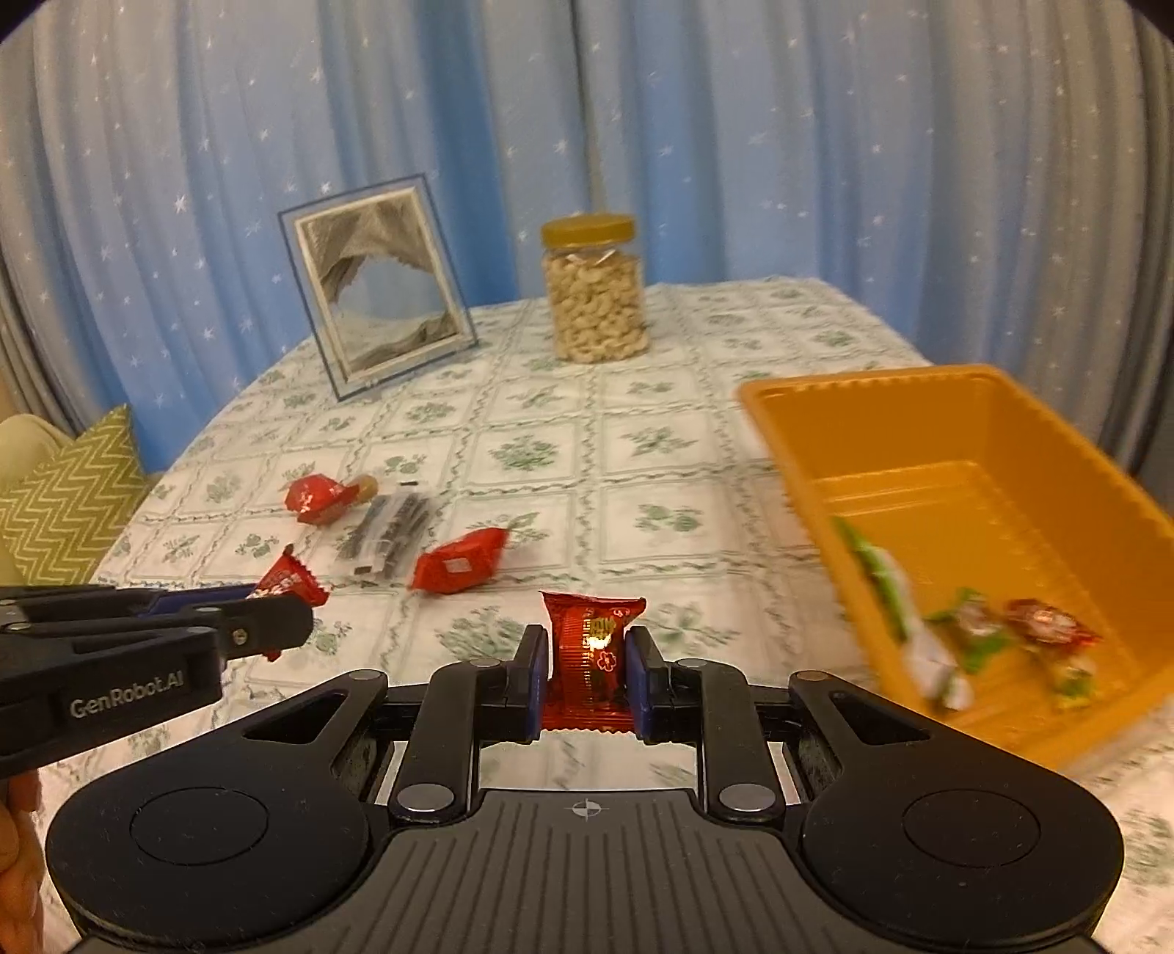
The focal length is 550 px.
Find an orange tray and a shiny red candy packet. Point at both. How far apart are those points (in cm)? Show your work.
Orange tray: pixel (952, 468), depth ~ 32.5 cm
Shiny red candy packet: pixel (588, 680), depth ~ 12.9 cm
Difference in the image plane ~ 26.7 cm
Depth difference = 32.5 - 12.9 = 19.6 cm
Distance = sqrt(difference in the image plane**2 + depth difference**2) = sqrt(26.7**2 + 19.6**2) = 33.1 cm
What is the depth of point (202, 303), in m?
0.77
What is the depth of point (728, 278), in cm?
76.7
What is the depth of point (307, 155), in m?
0.65
